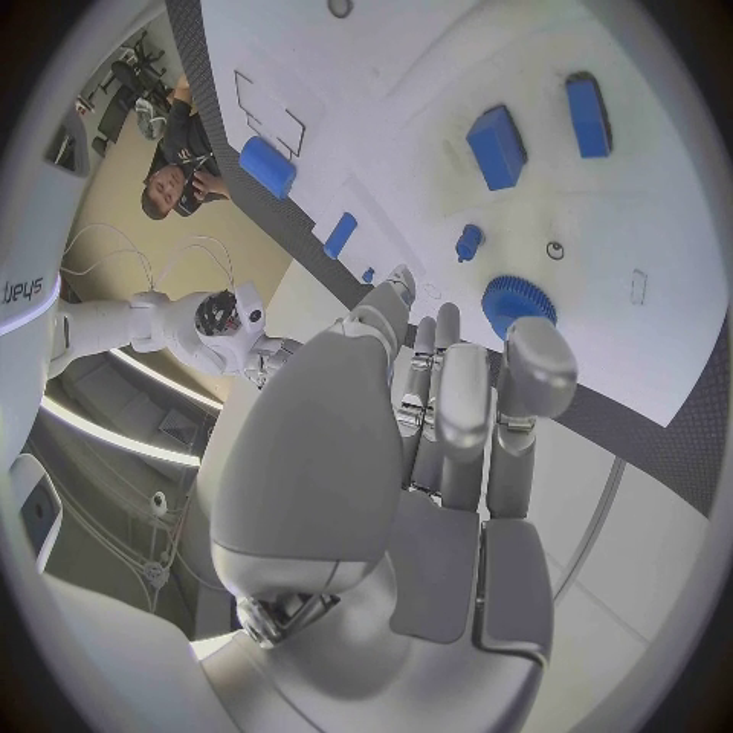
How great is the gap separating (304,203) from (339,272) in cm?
19.8

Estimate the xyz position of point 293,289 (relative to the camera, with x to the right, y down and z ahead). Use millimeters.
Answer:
(-535, -450, 1345)

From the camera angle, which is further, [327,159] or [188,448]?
[188,448]

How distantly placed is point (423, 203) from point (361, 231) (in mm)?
90

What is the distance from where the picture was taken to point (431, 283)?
219mm

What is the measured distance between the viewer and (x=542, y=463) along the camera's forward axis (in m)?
0.606

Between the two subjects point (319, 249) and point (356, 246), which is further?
point (319, 249)

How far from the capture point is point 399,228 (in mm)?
167

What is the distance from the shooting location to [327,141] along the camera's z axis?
0.117 metres

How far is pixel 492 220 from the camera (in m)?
0.101

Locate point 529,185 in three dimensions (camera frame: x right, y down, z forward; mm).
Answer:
(73, -69, 64)

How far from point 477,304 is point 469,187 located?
4.73 inches

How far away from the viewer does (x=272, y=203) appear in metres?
0.315

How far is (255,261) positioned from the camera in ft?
3.831

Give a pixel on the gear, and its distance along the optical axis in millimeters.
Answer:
[519,301], 125 millimeters

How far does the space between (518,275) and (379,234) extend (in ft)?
0.424

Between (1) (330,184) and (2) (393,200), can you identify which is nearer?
(2) (393,200)

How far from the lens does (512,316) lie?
5.46 inches
